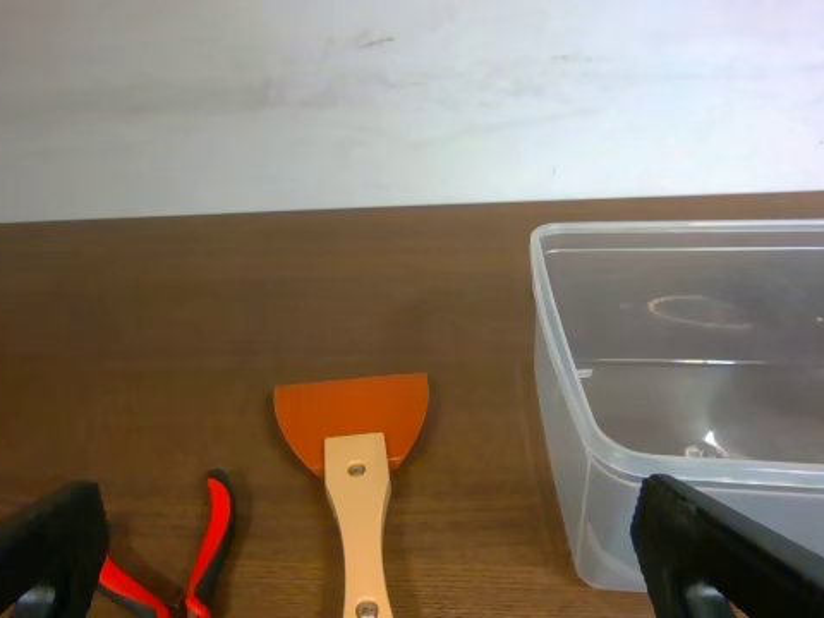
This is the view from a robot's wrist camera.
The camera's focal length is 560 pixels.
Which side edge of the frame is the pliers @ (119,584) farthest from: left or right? right
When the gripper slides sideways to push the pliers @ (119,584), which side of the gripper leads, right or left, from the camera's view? left
